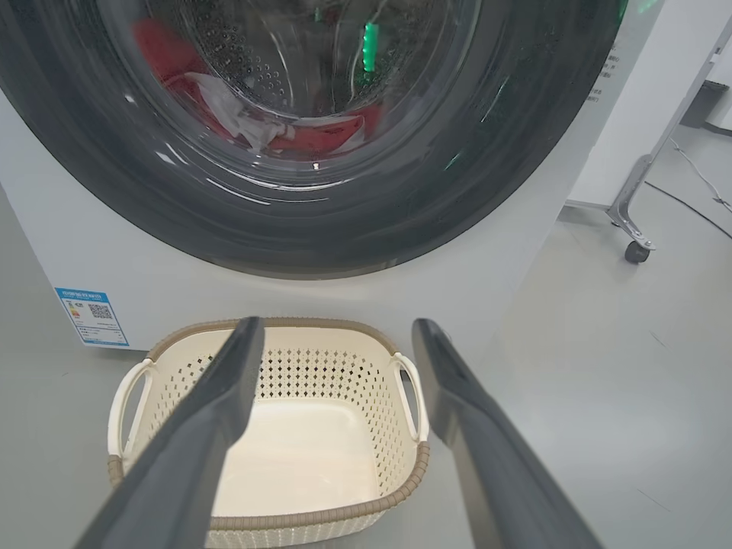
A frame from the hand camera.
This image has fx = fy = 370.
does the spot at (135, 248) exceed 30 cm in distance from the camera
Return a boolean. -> True
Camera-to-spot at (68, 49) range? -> 22.0 cm
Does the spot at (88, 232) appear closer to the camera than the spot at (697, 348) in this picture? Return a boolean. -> True
